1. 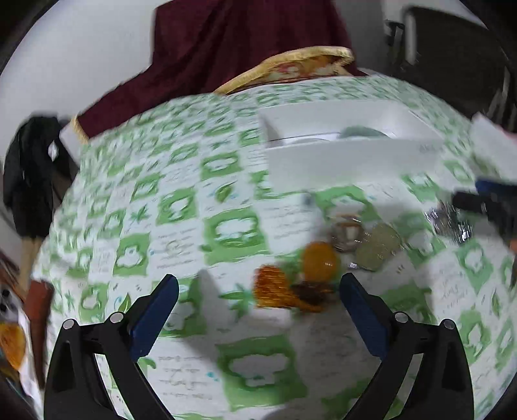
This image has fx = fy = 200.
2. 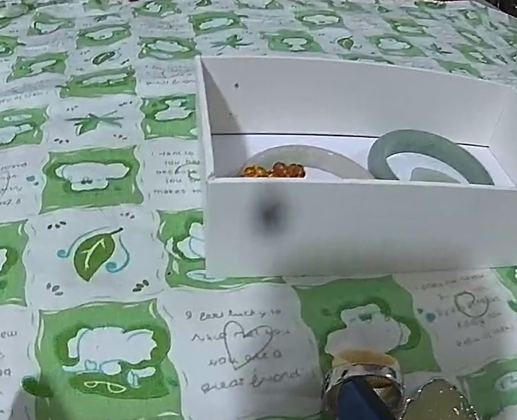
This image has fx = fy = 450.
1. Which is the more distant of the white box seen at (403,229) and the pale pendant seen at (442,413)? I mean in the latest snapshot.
the white box
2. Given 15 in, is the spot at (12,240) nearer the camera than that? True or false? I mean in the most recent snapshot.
true
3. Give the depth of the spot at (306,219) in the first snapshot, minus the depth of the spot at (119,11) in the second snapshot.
-8.6 in
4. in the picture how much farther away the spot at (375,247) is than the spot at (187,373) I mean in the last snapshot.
1.2 in
